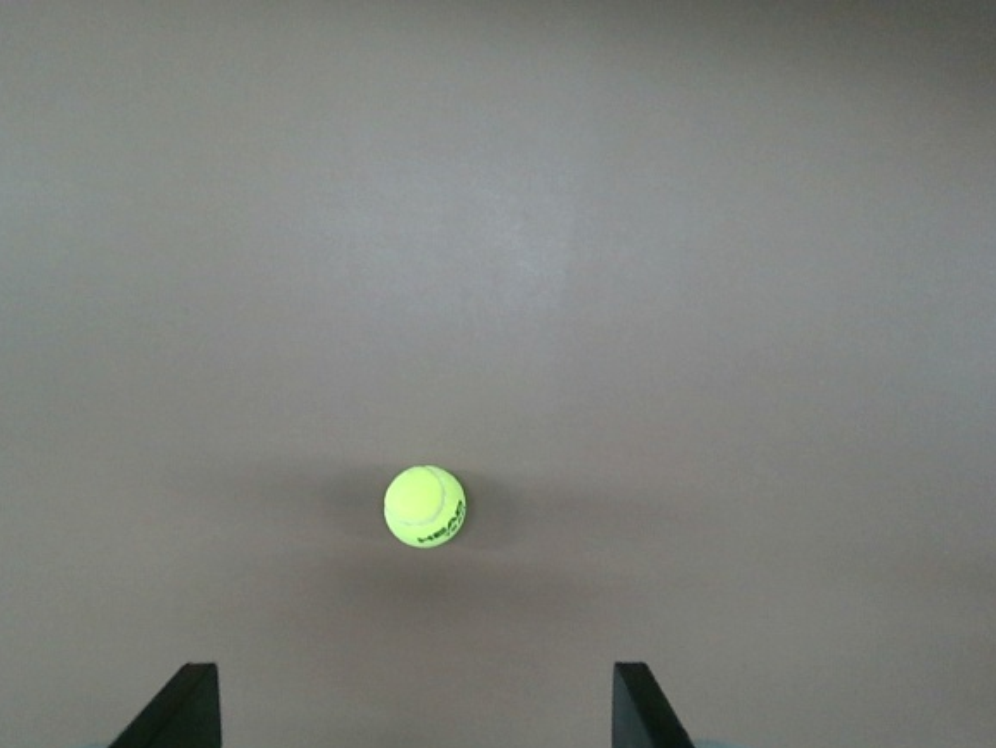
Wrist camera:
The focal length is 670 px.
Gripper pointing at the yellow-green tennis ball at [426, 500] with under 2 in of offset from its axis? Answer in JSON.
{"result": true}
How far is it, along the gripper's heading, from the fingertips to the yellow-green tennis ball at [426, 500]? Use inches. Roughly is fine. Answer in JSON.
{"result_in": 14}
